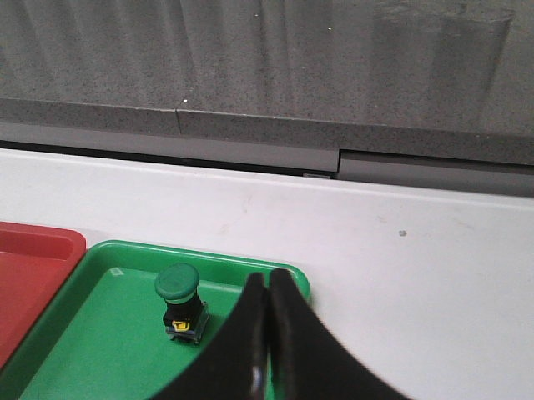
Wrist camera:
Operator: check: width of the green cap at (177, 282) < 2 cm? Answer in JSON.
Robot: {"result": false}
